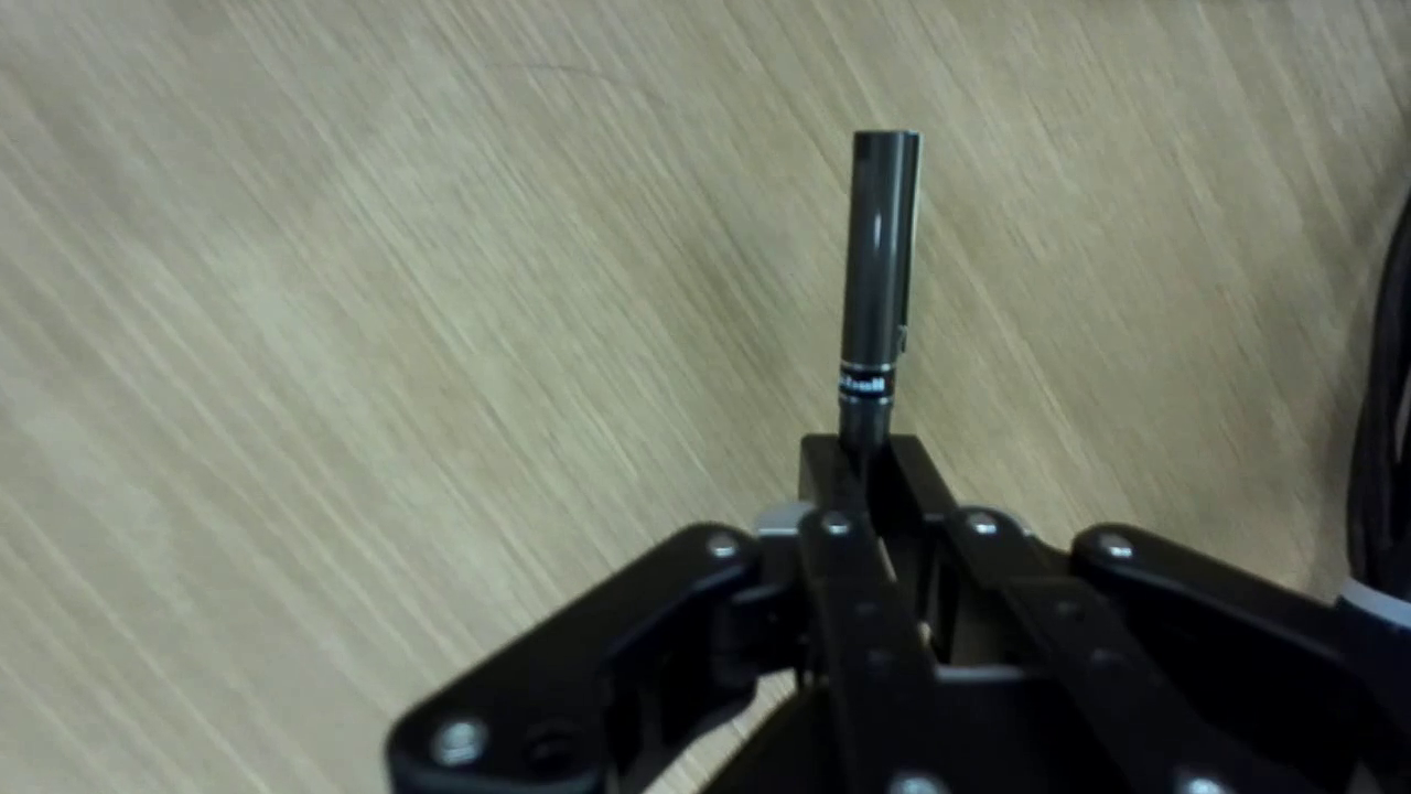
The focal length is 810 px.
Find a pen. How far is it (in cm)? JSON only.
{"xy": [879, 253], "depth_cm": 14.6}
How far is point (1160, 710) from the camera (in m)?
0.079
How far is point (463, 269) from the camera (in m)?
0.170
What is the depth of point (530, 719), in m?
0.087
